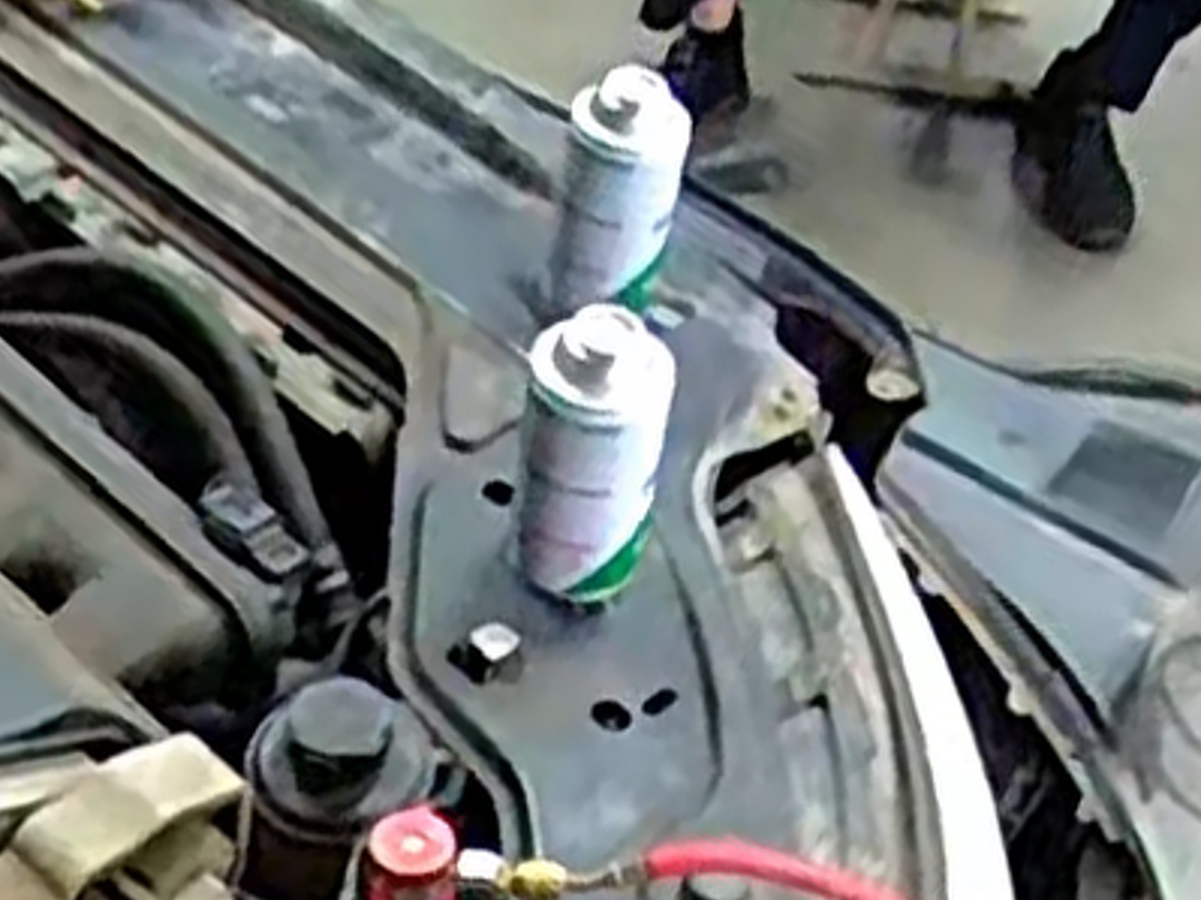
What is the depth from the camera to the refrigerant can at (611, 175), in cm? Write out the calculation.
Edge pixels: (639, 64), (605, 302)
Actual span across the view ~ 13.3 cm
Span in the image = sqrt((639 - 605)**2 + (302 - 64)**2) = 240 px
Focal length ~ 2020 px
Depth = focal length * actual span / span in the image = 2020 * 13.3 / 240 = 111.9 cm
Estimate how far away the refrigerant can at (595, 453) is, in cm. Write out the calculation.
Edge pixels: (610, 303), (575, 603)
Actual span across the view ~ 13.9 cm
Span in the image = sqrt((610 - 575)**2 + (603 - 303)**2) = 302 px
Depth = focal length * actual span / span in the image = 2020 * 13.9 / 302 = 93.0 cm
